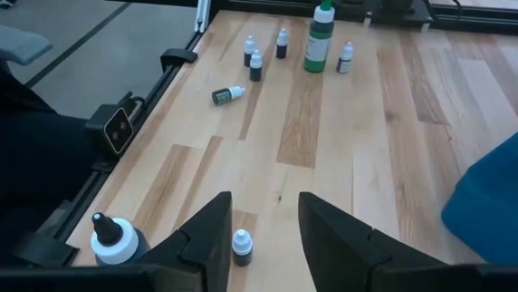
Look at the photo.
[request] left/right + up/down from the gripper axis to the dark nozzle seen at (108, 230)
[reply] 9.0 centimetres left and 5.3 centimetres down
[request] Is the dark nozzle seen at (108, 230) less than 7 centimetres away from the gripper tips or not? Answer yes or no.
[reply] No
